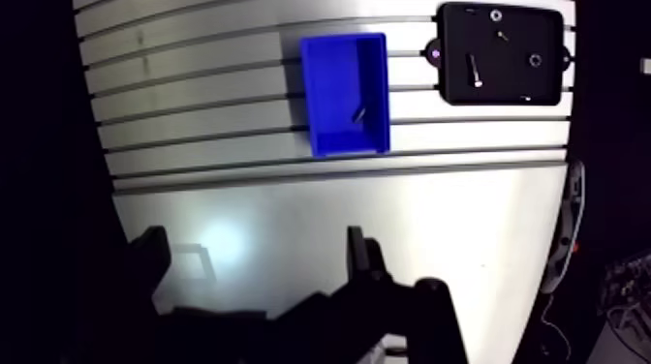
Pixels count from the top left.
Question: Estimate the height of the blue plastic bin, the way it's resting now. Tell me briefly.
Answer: As it sits, the blue plastic bin is 6.6 cm tall.

